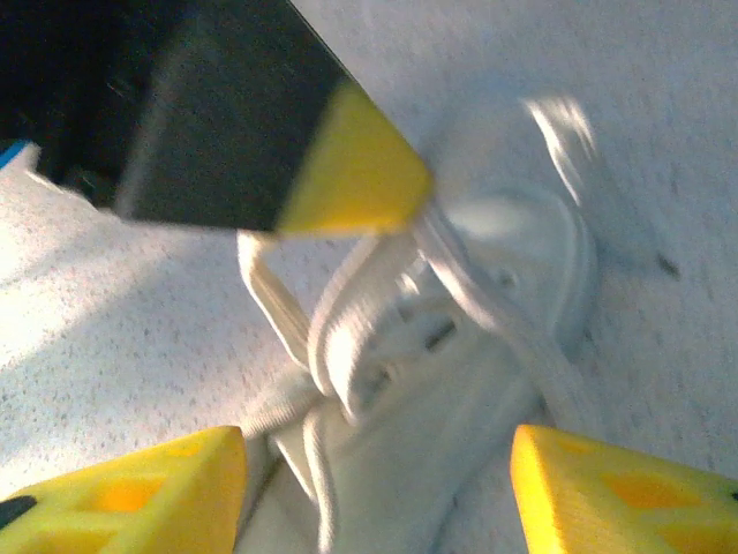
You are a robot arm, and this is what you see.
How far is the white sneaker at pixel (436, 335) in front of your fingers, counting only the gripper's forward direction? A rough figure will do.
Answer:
~7cm
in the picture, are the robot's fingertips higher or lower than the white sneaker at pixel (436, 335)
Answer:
lower
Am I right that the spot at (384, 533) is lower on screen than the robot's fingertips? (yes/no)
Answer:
yes
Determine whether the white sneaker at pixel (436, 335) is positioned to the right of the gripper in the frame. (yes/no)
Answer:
yes
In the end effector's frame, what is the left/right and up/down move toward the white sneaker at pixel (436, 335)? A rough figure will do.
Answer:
right: 2cm; down: 2cm
